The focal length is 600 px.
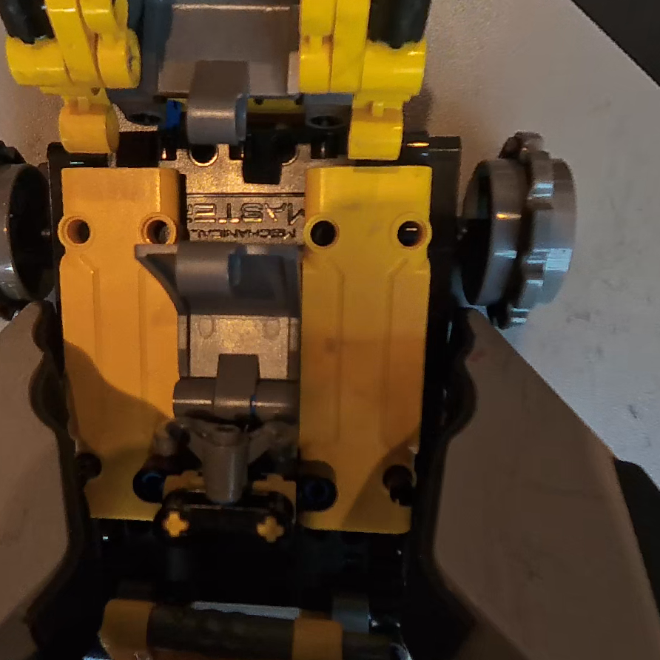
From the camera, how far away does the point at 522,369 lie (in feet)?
0.36

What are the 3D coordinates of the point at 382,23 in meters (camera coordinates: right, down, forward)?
(0.006, -0.043, 0.090)

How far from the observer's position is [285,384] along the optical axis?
0.11m

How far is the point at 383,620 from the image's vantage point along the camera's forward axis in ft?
0.38

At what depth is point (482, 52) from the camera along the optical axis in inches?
5.91

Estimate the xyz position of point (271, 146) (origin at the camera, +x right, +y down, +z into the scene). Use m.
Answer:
(-0.012, -0.032, 0.110)

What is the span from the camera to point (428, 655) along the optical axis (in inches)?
2.89

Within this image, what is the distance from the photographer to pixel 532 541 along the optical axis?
0.254 ft

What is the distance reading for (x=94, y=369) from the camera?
0.11 meters

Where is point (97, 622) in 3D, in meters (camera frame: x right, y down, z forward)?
(-0.032, 0.040, 0.075)

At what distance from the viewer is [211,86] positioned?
103 mm

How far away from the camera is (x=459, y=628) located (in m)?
0.07
